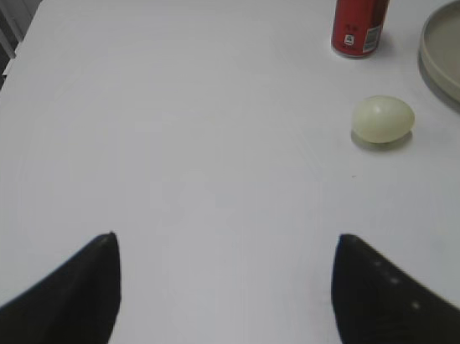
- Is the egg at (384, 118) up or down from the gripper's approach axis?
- It's down.
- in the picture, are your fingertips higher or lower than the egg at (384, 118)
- The fingertips are lower in the picture.
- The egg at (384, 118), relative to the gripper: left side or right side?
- Easy: right.
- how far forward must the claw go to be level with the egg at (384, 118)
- 0.271 m forward.
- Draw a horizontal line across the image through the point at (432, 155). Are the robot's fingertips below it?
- Yes.
